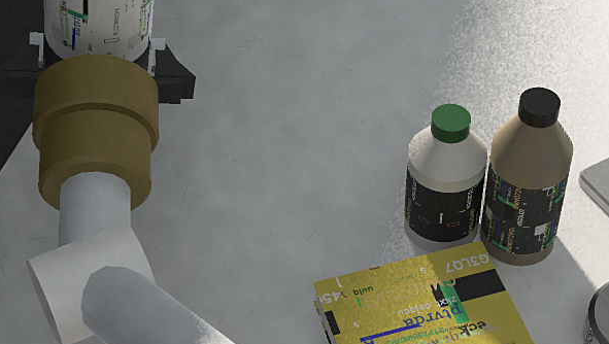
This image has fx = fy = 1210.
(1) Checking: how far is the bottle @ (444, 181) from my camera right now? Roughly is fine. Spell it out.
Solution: Ninety-two centimetres.
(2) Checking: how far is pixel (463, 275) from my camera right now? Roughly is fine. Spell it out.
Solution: Ninety-four centimetres.
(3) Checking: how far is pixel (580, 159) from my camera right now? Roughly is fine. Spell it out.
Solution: One hundred six centimetres.
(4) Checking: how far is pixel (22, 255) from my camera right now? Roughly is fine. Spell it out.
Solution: One hundred centimetres.
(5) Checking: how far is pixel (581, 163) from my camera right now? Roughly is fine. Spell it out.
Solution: One hundred five centimetres.
